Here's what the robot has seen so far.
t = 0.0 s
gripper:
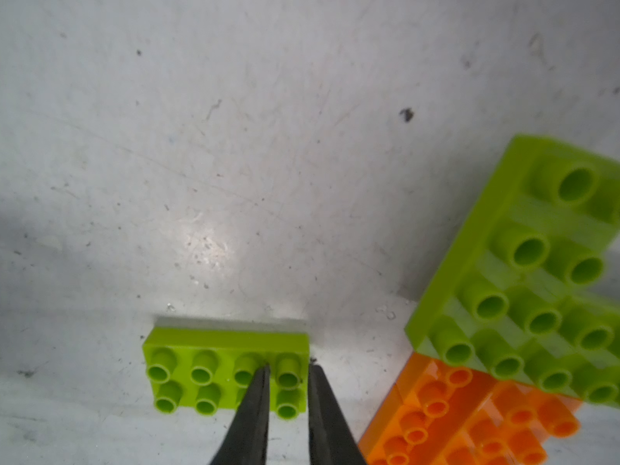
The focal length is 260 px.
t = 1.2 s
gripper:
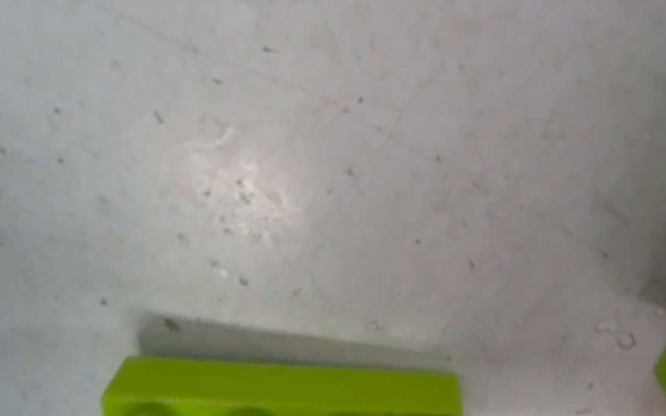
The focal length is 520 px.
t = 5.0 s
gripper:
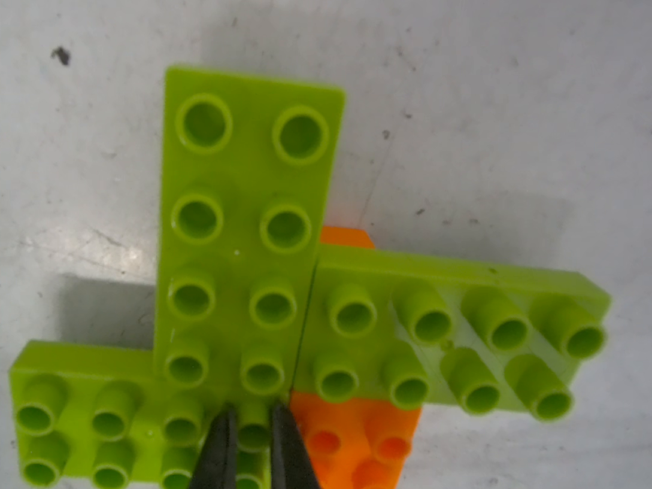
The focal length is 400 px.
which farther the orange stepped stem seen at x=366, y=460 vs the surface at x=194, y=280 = orange stepped stem seen at x=366, y=460
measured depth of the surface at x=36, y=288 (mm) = 94
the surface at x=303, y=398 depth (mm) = 97
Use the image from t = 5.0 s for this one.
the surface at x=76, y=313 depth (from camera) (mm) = 99
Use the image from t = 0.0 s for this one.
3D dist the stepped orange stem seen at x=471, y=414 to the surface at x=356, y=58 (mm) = 118
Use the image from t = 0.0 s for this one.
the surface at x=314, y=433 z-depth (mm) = 78
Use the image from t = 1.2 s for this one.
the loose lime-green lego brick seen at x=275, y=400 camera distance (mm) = 96
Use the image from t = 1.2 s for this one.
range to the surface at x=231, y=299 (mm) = 101
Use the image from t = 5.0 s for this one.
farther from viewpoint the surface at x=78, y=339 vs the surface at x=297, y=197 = surface at x=78, y=339
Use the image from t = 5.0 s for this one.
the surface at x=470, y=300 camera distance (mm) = 92
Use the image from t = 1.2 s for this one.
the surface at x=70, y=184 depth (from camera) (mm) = 96
